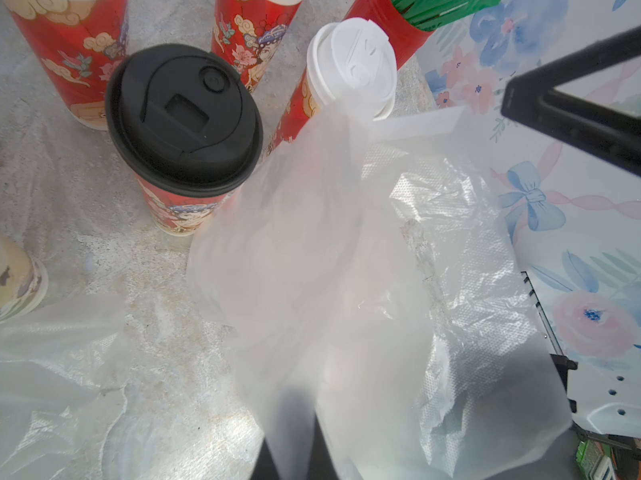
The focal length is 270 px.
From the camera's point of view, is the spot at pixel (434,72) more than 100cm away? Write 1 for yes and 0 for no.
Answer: 0
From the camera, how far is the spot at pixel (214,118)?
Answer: Approximately 15.0cm.
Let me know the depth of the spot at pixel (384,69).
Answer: Approximately 24.0cm.
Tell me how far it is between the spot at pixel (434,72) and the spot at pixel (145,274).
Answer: Approximately 70.5cm.
